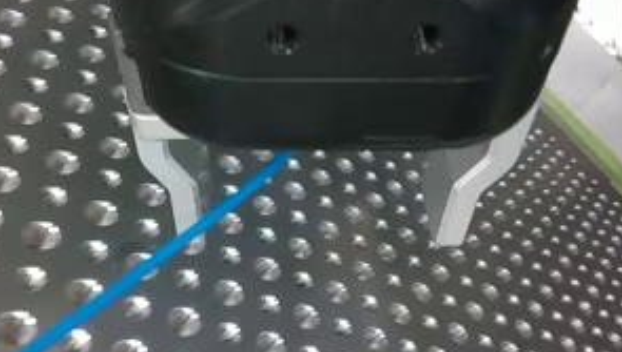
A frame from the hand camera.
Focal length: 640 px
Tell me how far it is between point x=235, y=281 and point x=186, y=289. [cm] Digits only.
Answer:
1.8
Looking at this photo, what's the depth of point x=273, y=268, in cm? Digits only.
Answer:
21.0
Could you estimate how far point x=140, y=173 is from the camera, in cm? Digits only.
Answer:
20.0
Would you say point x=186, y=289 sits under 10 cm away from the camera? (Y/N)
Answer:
N.
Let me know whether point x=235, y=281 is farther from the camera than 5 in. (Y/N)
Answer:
Y.
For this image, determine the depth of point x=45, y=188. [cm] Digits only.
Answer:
17.6
